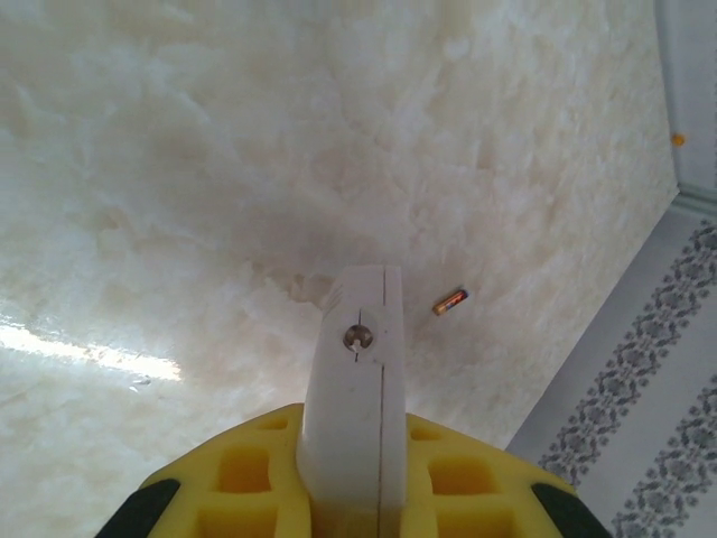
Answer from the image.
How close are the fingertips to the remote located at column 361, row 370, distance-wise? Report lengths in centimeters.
Estimated at 3.2 cm.
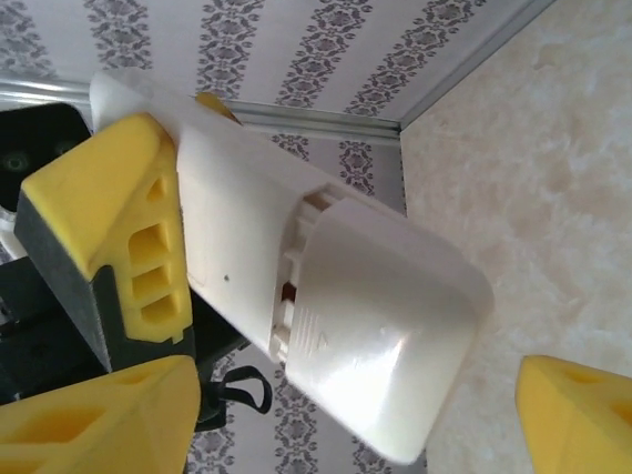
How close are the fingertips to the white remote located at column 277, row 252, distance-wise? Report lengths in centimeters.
Estimated at 3.2 cm.
